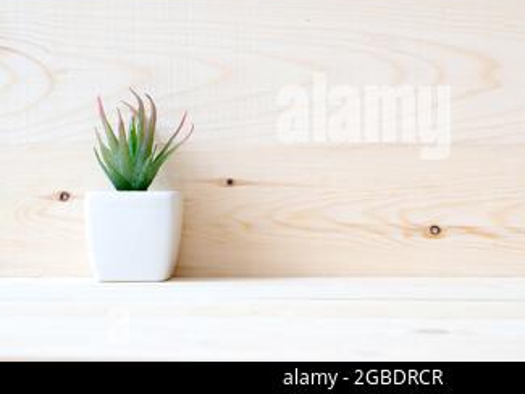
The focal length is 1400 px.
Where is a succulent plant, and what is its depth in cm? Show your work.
Location: (134, 146)
Endpoints: (117, 188), (154, 104)
Apparent size = sqrt((154 - 117)^2 + (188 - 104)^2) = 92 px
True size: about 6.3 cm
Distance = focal length * true size / apparent size = 1400 * 6.3 / 92 = 95.9 cm
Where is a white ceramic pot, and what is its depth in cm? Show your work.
Location: (133, 233)
Endpoints: (88, 243), (181, 225)
Apparent size = sqrt((181 - 88)^2 + (243 - 225)^2) = 95 px
True size: about 6.4 cm
Distance = focal length * true size / apparent size = 1400 * 6.4 / 95 = 94.3 cm
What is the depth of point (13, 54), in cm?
99.2
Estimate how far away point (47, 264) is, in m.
0.991
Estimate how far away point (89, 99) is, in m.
0.991
